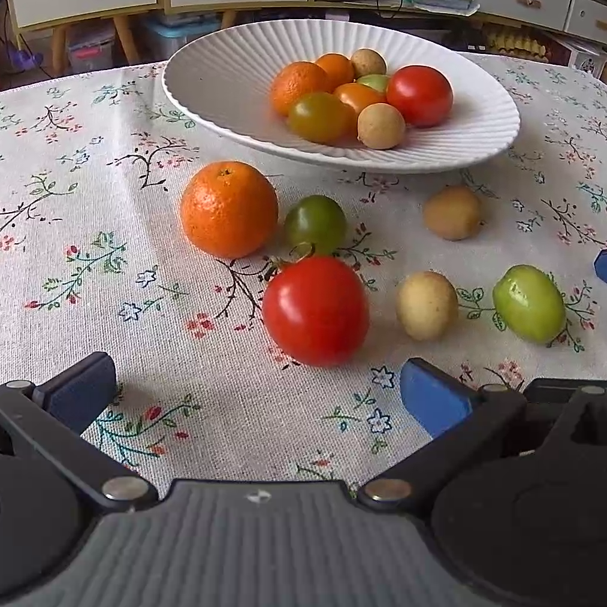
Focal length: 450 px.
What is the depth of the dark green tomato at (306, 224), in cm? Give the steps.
True size ~ 2.7 cm
Edges: (283, 225), (347, 224)
Size in pixels = sqrt((347 - 283)**2 + (225 - 224)**2) = 64 px
Distance from the camera = focal length * true size / size in pixels = 450 * 2.7 / 64 = 19.0 cm
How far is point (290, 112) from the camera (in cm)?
23.1
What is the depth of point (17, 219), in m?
0.21
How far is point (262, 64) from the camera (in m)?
0.28
